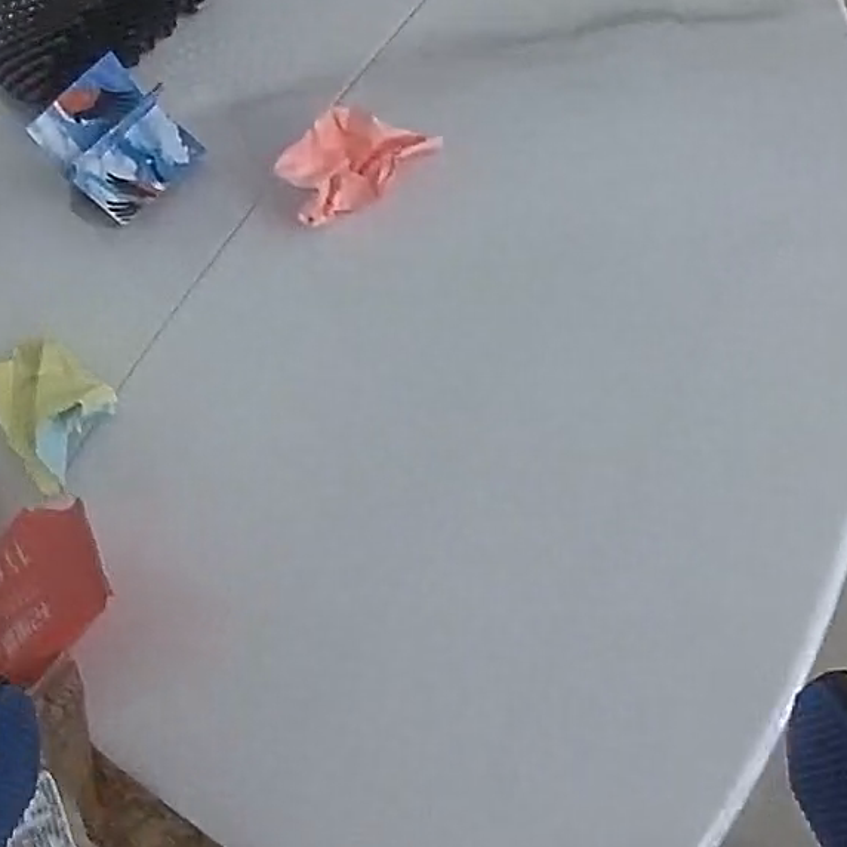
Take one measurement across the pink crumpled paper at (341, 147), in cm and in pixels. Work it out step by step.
Physical span ≈ 3.8 cm
Opposite edges: (316, 117), (382, 196)
Span in the image = √((382 - 316)² + (196 - 117)²) = 103 px
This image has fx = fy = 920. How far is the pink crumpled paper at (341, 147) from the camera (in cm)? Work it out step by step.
Depth = focal length × physical span / span in the image = 920 × 3.8 / 103 = 33.9 cm
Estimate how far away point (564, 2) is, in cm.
37.1
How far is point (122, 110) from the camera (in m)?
0.34
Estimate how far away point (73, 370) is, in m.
0.30
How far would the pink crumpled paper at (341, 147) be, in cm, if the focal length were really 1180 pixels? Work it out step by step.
Depth = focal length × physical span / span in the image = 1180 × 3.8 / 103 = 43.5 cm
